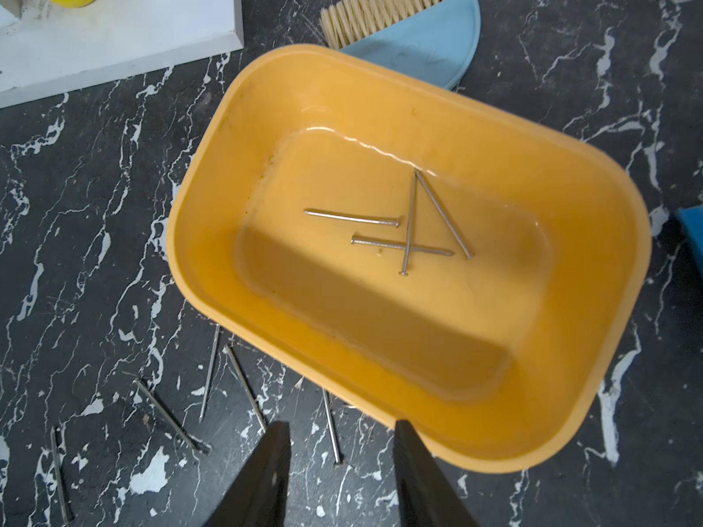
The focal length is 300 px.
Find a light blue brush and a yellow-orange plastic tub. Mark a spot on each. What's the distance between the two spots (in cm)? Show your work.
Light blue brush: at (416, 37), depth ≈ 23.6 cm
Yellow-orange plastic tub: at (474, 346), depth ≈ 20.6 cm
Difference in the image plane ≈ 22.5 cm
Depth difference = 23.6 − 20.6 = 3.0 cm
Distance = √(difference in the image plane² + depth difference²) = √(22.5² + 3.0²) = 22.7 cm
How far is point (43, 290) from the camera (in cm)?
27.4
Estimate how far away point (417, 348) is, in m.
0.211
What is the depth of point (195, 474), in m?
0.233
